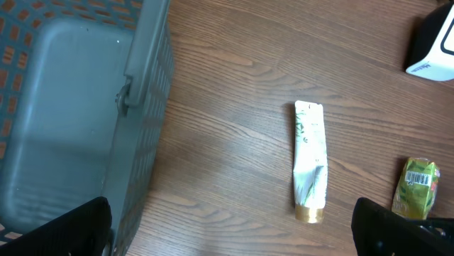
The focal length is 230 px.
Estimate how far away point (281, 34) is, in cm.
44.5
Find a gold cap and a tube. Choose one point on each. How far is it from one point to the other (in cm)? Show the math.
Gold cap: at (309, 215), depth ≈ 39.1 cm
Tube: at (311, 158), depth ≈ 40.2 cm
Difference across the image ≈ 9.6 cm
Depth difference = 40.2 − 39.1 = 1.1 cm
Total distance = √(difference across the image² + depth difference²) = √(9.6² + 1.1²) = 9.7 cm
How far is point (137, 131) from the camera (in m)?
0.155
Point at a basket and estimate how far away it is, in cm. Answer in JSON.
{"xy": [87, 61], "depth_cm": 40.5}
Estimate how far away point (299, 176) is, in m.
0.417
